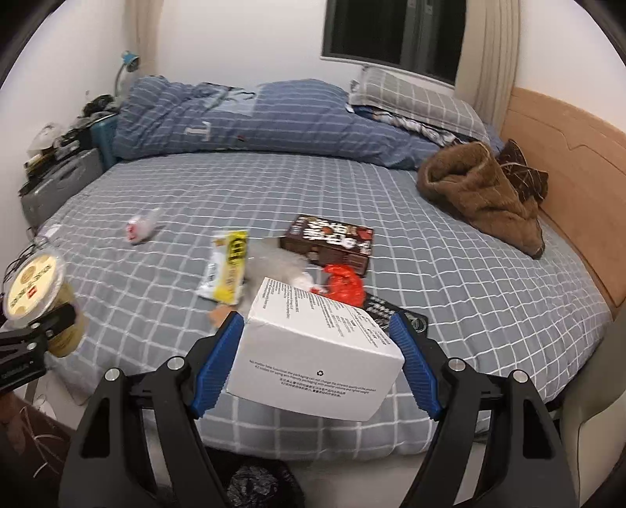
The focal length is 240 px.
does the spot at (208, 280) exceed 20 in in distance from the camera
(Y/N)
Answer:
N
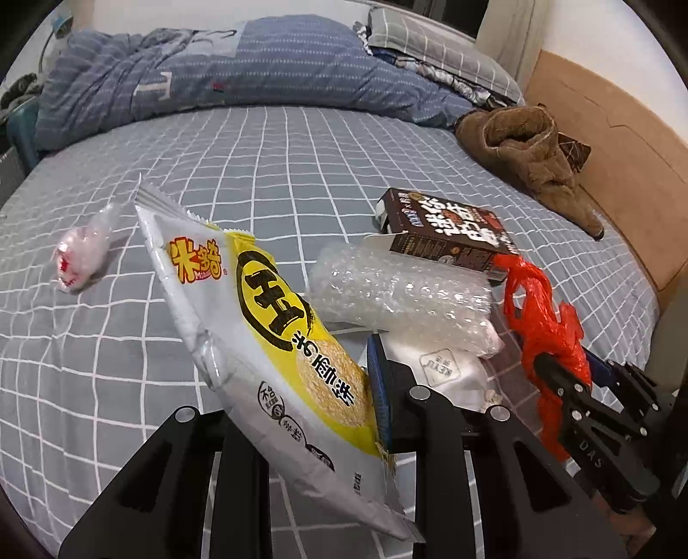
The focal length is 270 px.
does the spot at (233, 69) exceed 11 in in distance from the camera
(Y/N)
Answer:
Y
